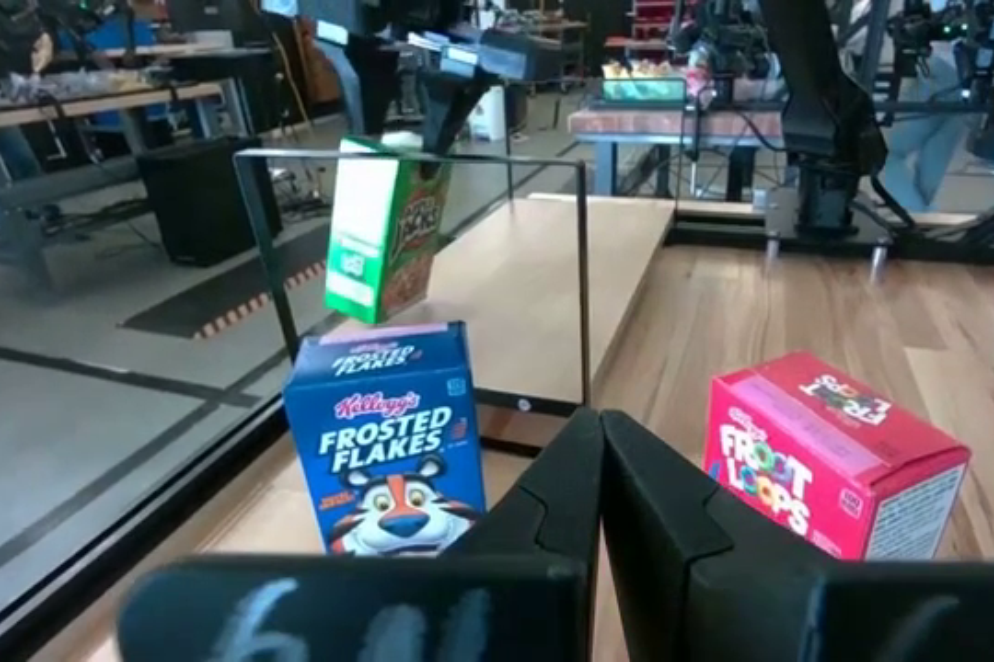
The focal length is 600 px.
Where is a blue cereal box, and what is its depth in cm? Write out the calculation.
Position in the image: (381, 410)
Endpoints: (298, 453), (477, 432)
Apparent size = √((477 − 298)² + (453 − 432)²) = 180 px
Physical size ≈ 7.1 cm
Depth = focal length × physical size / apparent size = 600 × 7.1 / 180 = 23.7 cm
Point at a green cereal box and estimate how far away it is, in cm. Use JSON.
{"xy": [389, 203], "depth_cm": 36.1}
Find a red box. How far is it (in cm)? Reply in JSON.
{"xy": [827, 456], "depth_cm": 18.0}
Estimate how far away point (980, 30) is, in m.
1.40
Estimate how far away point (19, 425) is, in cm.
190.7
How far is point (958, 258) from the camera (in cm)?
61.0
